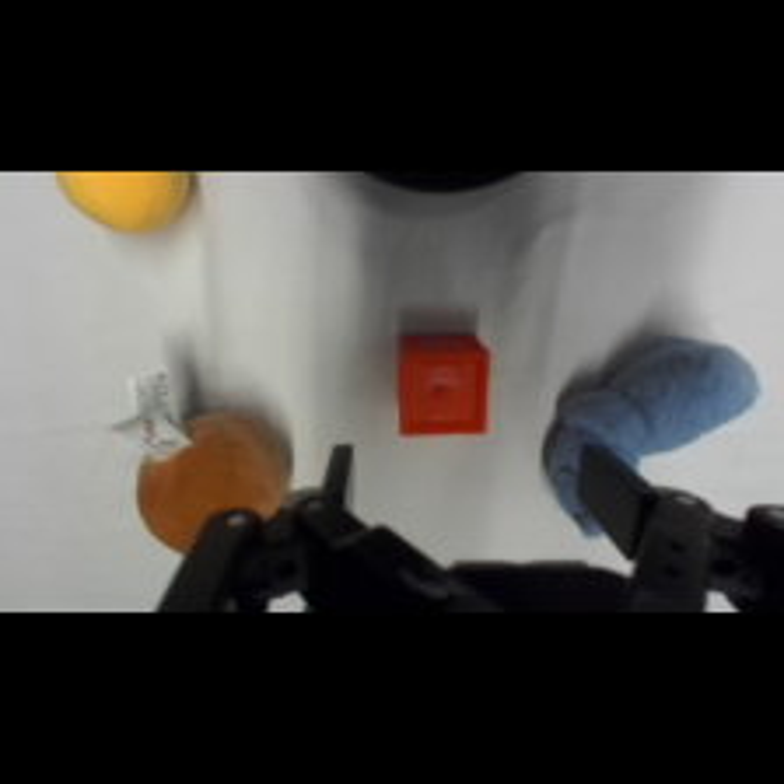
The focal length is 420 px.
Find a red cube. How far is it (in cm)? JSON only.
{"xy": [442, 383], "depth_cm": 27.2}
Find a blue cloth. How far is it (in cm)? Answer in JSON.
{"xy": [652, 418], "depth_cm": 26.8}
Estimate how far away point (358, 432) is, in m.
0.338
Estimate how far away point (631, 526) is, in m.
0.117
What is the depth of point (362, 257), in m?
0.294
